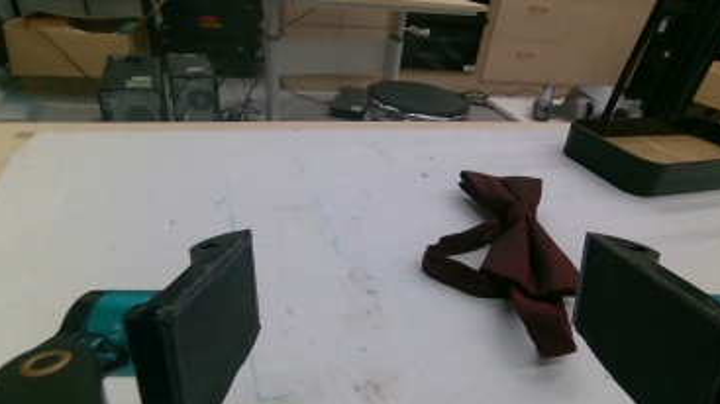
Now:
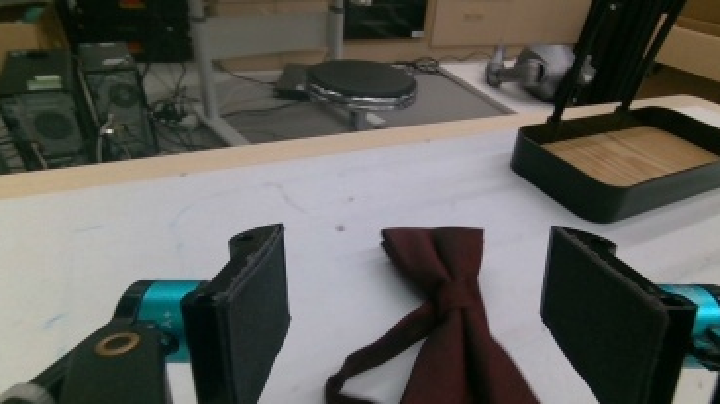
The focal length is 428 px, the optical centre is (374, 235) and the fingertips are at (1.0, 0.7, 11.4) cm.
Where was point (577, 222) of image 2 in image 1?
[620, 193]
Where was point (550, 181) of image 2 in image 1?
[597, 161]
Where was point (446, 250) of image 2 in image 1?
[513, 188]
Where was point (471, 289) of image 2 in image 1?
[533, 212]
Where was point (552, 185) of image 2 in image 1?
[599, 165]
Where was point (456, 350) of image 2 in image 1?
[523, 240]
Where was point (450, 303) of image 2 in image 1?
[517, 214]
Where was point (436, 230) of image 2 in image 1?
[504, 178]
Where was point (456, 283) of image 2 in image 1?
[521, 203]
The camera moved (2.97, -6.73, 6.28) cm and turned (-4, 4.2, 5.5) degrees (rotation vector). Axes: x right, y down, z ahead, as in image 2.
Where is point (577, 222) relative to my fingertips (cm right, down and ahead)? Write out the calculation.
Match in image 1: (620, 193)
Lens distortion: small
Without the rotation = (620, 193) rotated by (4, -4.2, -5.5) degrees = (576, 143)
Parallax in y = 143 − 222 = -79 px
Pixels from centre = 143 − 235 = -92 px
Depth = (focal length × move down − pixels from centre × move ahead) / parallax = (428 × (-6.73) − (-92) × 6.28) / (-79) = (-2880.44 − (-577.76)) / (-79) = -2302.68 / (-79) = 29.1 cm
Right of the camera = (x − centre x) × depth / focal length = (577 − 374) × 29.1 / 428 = 13.8 cm
Down from the camera = (y − centre y) × depth / focal length = (222 − 235) × 29.1 / 428 = -0.9 cm
From the fingertips = (right, down, depth) − fingertips = (13.8, -0.9, 29.1) − (1.0, 0.7, 11.4) = (12.8, -1.6, 17.7) cm
Would closing now pinch that exact spot? no
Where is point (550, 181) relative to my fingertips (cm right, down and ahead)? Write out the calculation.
Match in image 1: (597, 161)
Lens distortion: small
Without the rotation = (597, 161) rotated by (4, -4.2, -5.5) degrees = (552, 114)
Parallax in y = 114 − 181 = -67 px
Pixels from centre = 114 − 235 = -121 px
Depth = (focal length × move down − pixels from centre × move ahead) / parallax = (428 × (-6.73) − (-121) × 6.28) / (-67) = (-2880.44 − (-759.88)) / (-67) = -2120.56 / (-67) = 31.7 cm
Right of the camera = (x − centre x) × depth / focal length = (550 − 374) × 31.7 / 428 = 13.0 cm
Down from the camera = (y − centre y) × depth / focal length = (181 − 235) × 31.7 / 428 = -4.0 cm
From the fingertips = (right, down, depth) − fingertips = (13.0, -4.0, 31.7) − (1.0, 0.7, 11.4) = (12.0, -4.7, 20.3) cm
Would closing now pinch that exact spot? no
